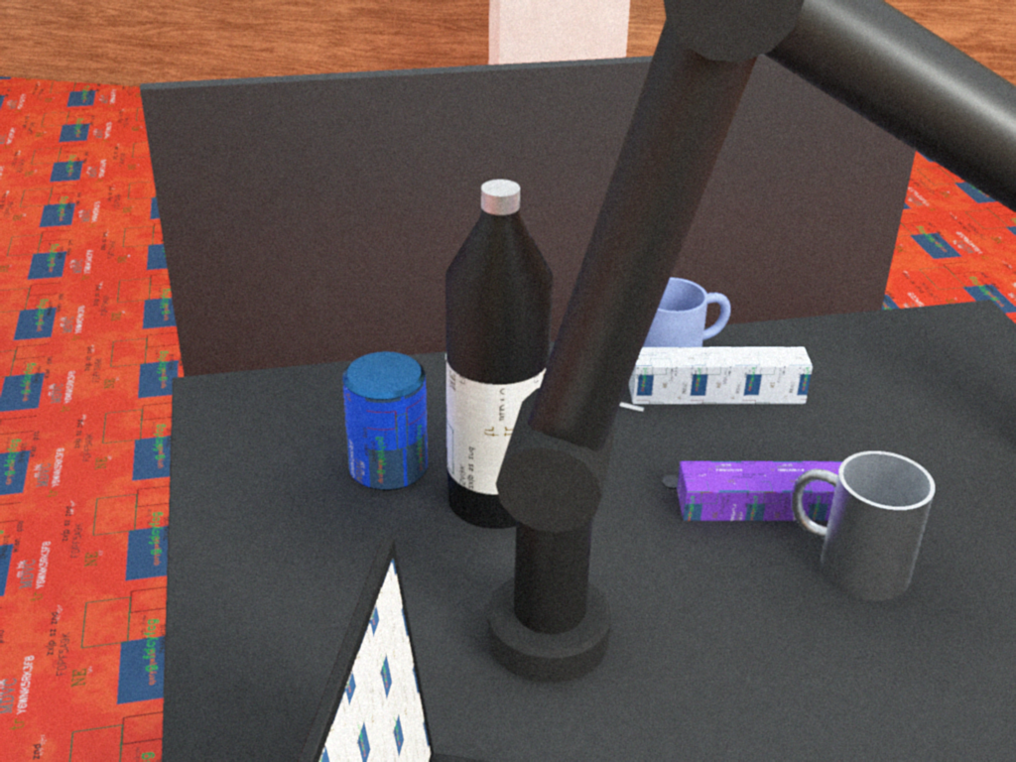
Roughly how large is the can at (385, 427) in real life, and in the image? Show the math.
Physical span ≈ 12.5 cm
Opposite edges: (383, 352), (388, 489)
Span in the image = √((388 − 383)² + (489 − 352)²) = 137 px
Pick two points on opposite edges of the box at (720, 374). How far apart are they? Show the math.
Physical span ≈ 5.7 cm
Opposite edges: (720, 347), (720, 403)
Span in the image = 403 − 347 = 56 px
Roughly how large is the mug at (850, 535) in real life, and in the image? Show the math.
Physical span ≈ 11.9 cm
Opposite edges: (836, 588), (873, 451)
Span in the image = √((873 − 836)² + (588 − 451)²) = 142 px
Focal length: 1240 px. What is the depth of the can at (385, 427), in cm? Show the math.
Depth = focal length × physical span ÷ span in the image = 1240 × 12.5 ÷ 137 = 113.1 cm
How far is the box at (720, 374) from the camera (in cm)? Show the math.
Depth = focal length × physical span ÷ span in the image = 1240 × 5.7 ÷ 56 = 126.2 cm
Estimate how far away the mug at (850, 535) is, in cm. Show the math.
Depth = focal length × physical span ÷ span in the image = 1240 × 11.9 ÷ 142 = 103.9 cm
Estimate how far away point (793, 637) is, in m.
1.001
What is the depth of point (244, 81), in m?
1.393
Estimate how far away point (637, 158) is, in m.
0.730
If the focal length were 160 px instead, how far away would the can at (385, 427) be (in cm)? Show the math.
Depth = focal length × physical span ÷ span in the image = 160 × 12.5 ÷ 137 = 14.6 cm
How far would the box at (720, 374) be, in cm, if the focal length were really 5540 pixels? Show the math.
Depth = focal length × physical span ÷ span in the image = 5540 × 5.7 ÷ 56 = 563.9 cm
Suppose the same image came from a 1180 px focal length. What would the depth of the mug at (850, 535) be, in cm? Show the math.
Depth = focal length × physical span ÷ span in the image = 1180 × 11.9 ÷ 142 = 98.9 cm
